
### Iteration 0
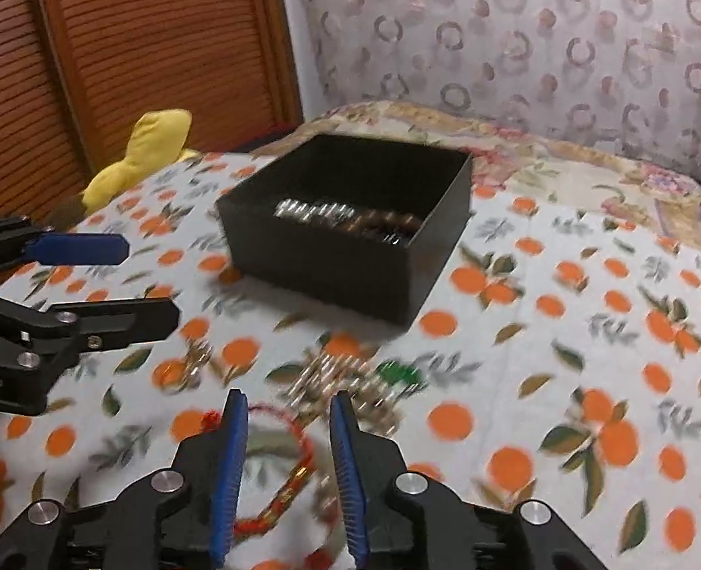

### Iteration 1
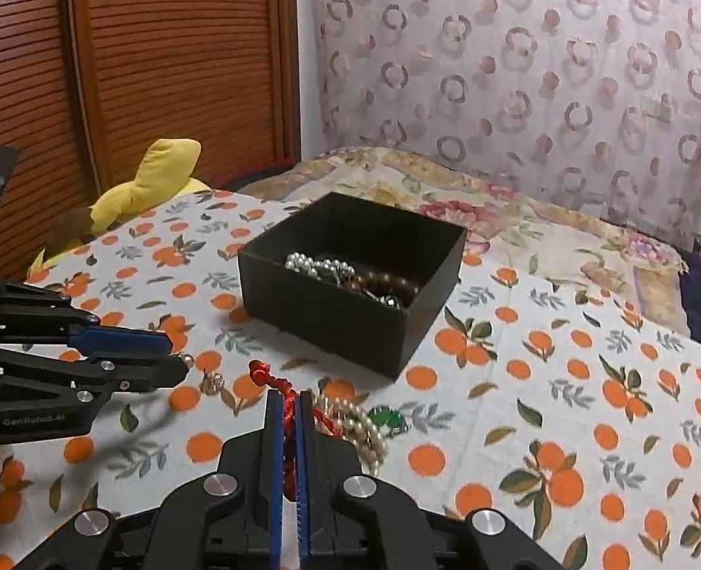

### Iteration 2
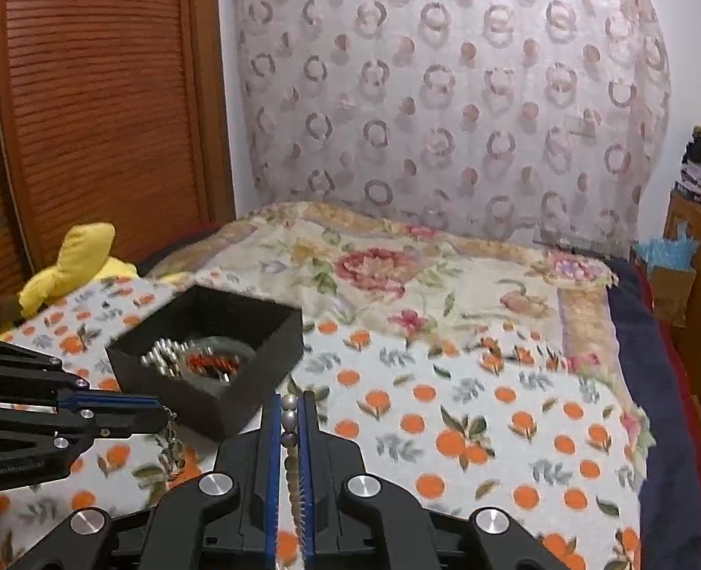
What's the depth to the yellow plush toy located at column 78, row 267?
Approx. 633 mm
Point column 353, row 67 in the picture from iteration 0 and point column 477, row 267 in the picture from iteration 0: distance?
Approx. 2133 mm
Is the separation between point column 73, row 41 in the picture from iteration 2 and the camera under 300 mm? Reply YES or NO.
NO
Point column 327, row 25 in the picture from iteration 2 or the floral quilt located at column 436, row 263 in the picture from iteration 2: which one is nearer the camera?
The floral quilt located at column 436, row 263 in the picture from iteration 2
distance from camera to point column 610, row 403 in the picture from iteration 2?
Approx. 328 mm
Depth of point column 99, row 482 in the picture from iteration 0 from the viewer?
Approx. 154 mm
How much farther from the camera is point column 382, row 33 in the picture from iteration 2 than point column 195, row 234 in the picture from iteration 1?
1389 mm
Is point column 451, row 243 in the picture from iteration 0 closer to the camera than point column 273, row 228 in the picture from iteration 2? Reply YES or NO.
YES
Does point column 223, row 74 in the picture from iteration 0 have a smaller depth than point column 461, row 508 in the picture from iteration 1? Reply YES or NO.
NO
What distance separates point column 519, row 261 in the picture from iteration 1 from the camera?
Approx. 981 mm
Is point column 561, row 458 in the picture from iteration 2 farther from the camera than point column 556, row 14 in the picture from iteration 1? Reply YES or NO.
NO
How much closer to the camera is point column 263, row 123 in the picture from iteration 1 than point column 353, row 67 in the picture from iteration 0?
767 mm
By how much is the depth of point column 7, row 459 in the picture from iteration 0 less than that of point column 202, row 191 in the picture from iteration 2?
1233 mm
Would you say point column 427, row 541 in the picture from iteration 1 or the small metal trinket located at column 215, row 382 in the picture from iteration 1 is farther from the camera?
The small metal trinket located at column 215, row 382 in the picture from iteration 1
